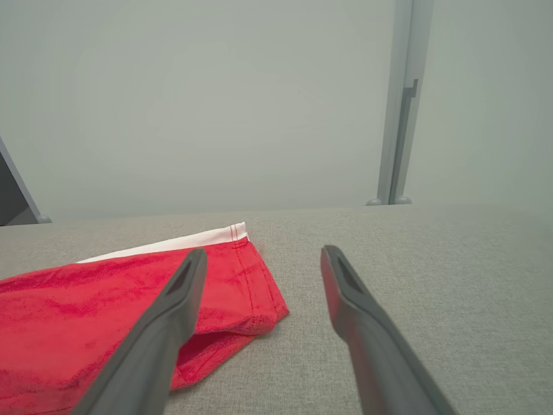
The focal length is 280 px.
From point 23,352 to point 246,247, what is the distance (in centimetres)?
19.7

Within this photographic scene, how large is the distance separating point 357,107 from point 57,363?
630 millimetres

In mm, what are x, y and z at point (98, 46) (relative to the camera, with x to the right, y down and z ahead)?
(-367, -333, 588)

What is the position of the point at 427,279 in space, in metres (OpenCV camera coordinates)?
(0.136, 0.065, 0.259)

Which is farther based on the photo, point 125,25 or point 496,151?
point 496,151

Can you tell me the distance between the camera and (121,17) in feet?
1.85

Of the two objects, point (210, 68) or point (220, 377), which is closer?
point (220, 377)

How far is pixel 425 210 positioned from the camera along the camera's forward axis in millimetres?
391

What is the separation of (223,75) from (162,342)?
2.047ft

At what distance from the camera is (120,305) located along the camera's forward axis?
0.23m

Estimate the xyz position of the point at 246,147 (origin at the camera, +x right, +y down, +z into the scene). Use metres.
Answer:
(-0.069, -0.137, 0.670)

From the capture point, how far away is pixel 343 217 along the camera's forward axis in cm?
38.6

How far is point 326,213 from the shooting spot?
401 mm

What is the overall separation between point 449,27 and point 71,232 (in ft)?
2.40

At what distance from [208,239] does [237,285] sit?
0.251 feet

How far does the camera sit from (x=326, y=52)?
58.0cm

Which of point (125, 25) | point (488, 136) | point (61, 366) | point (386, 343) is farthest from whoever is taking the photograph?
point (488, 136)

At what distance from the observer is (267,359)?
0.19 meters

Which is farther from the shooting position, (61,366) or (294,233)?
(294,233)

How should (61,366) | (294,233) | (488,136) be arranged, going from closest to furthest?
(61,366)
(294,233)
(488,136)

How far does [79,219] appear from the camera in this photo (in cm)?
78.4

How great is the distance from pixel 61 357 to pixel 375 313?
0.21 metres

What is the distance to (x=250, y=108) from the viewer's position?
63.2cm
